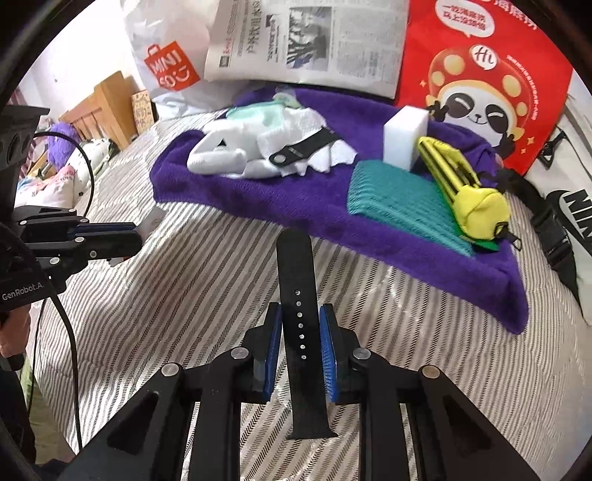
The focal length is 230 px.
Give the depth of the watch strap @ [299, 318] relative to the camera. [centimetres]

around 11.9 centimetres

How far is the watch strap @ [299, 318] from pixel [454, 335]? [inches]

around 4.8 inches

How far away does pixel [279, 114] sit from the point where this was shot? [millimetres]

around 217 millimetres

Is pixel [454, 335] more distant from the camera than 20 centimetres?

nope

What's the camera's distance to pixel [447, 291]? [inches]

around 6.0 inches

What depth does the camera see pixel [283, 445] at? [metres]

around 0.107 metres

